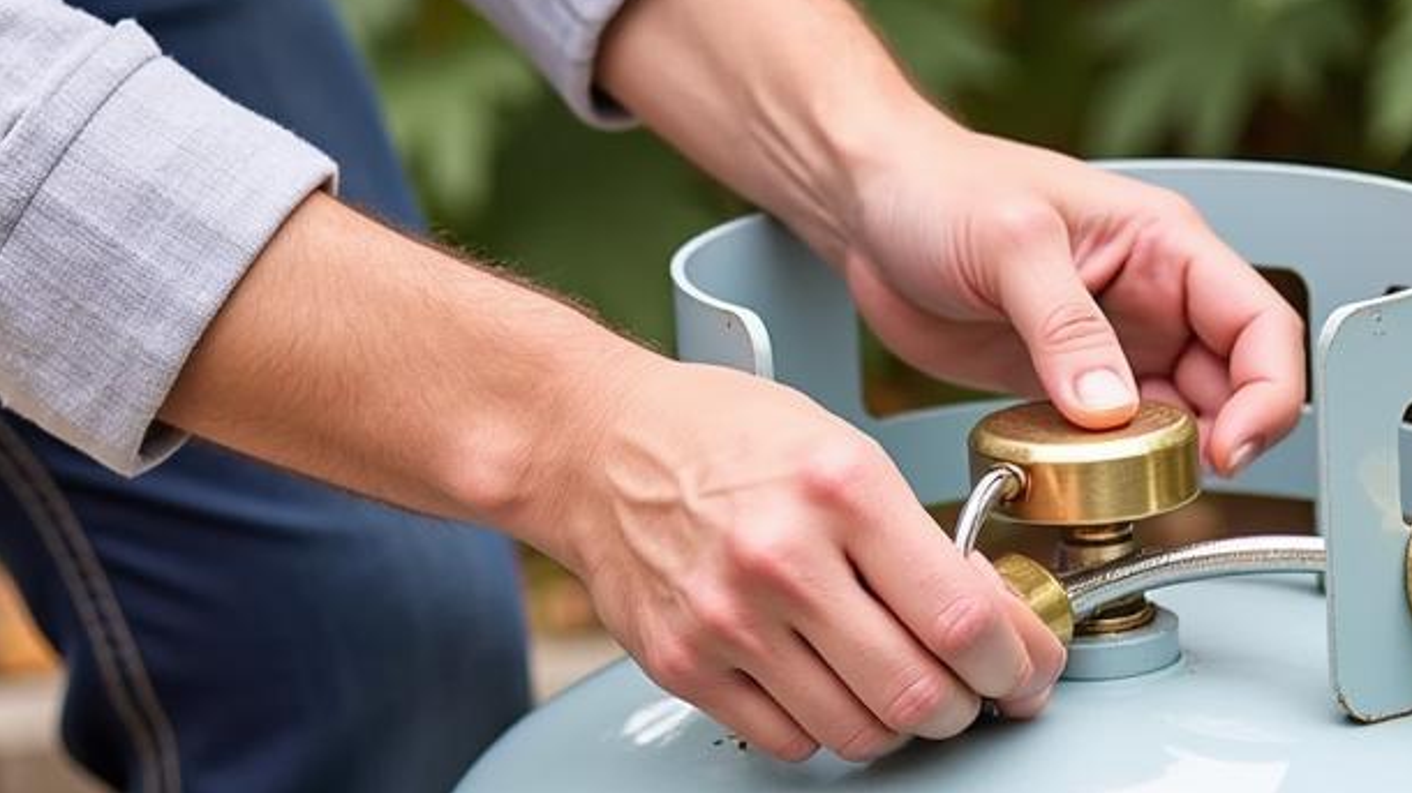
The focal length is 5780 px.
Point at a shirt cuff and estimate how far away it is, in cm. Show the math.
Location: (109, 246)
Opposite edges: (5, 401), (213, 89)
Span in pixels = √((213 − 5)² + (401 − 89)²) = 375 px
Actual span ≈ 8.6 cm
Depth = focal length × actual span / span in pixels = 5780 × 8.6 / 375 = 132.6 cm
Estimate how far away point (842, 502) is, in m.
1.261
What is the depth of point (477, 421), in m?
1.320
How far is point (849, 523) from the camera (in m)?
1.263
